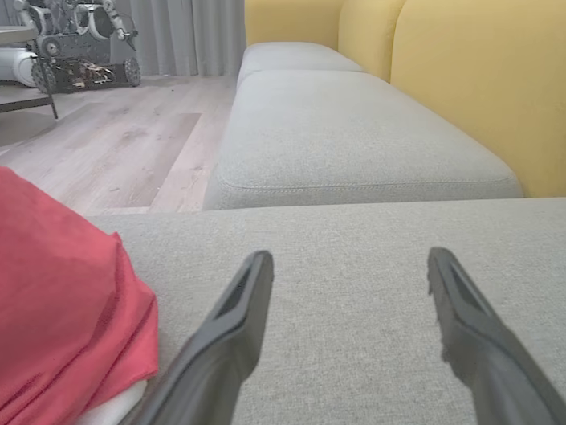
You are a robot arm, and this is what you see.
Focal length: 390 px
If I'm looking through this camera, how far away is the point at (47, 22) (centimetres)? It's about 311.3 cm away.
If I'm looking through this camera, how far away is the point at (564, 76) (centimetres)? It's about 58.8 cm away.
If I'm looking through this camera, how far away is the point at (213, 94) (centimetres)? It's about 290.8 cm away.
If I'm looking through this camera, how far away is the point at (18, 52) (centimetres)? It's about 298.5 cm away.
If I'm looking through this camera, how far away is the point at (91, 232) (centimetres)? It's about 26.9 cm away.
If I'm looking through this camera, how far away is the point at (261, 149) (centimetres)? It's about 71.3 cm away.
